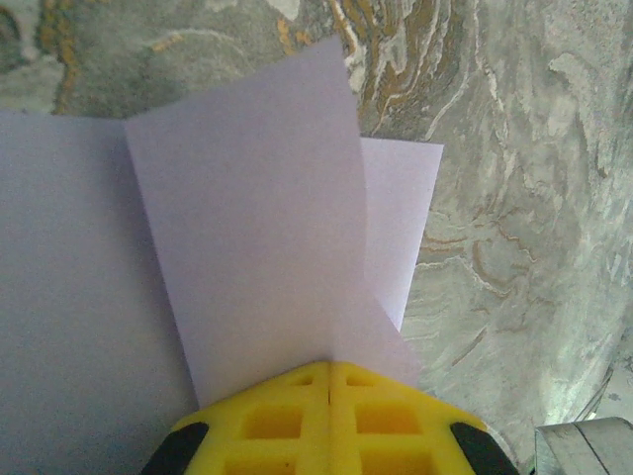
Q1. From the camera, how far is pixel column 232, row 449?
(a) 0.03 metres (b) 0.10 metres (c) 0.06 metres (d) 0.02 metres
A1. (c) 0.06 metres

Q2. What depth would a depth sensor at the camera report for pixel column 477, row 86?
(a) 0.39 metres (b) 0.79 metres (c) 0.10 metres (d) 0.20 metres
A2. (c) 0.10 metres

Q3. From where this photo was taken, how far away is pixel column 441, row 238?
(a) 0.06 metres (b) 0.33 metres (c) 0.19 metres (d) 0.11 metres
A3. (d) 0.11 metres

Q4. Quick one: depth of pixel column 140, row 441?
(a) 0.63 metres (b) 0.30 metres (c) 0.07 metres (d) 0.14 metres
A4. (c) 0.07 metres

